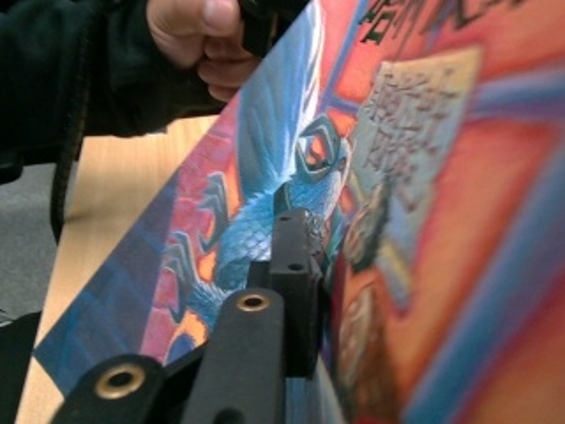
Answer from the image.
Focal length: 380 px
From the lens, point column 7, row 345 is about 33.0 centimeters away.
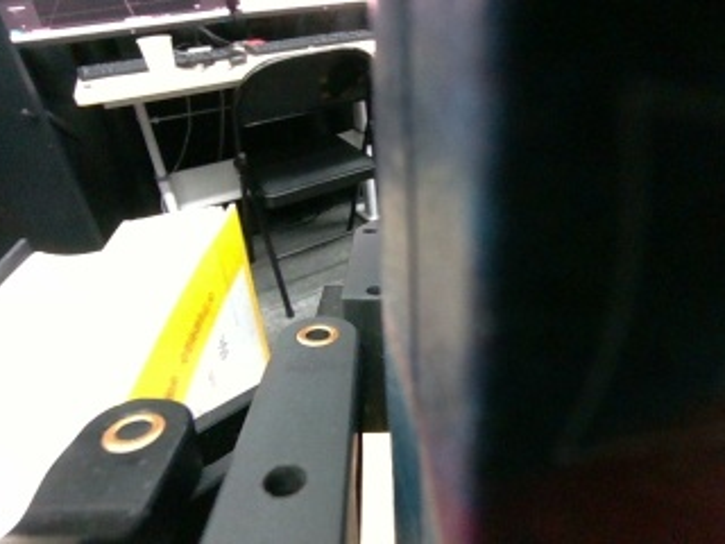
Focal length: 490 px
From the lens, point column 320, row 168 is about 156.6 centimeters away.
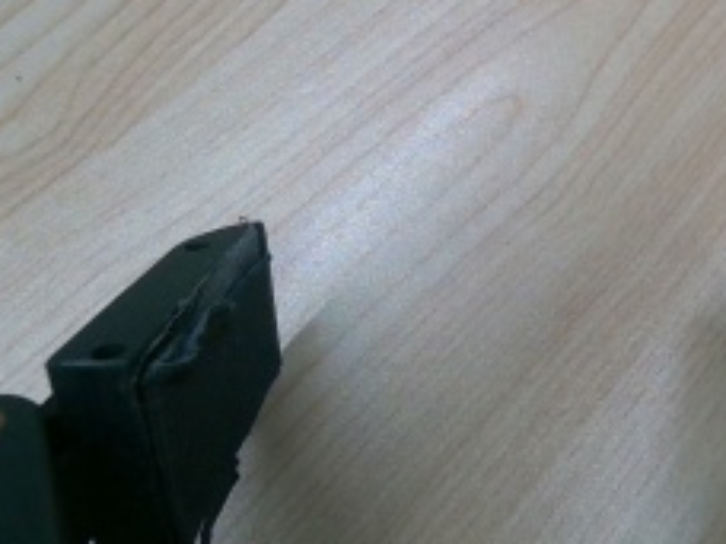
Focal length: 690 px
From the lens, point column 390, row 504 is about 9.2 centimeters away.
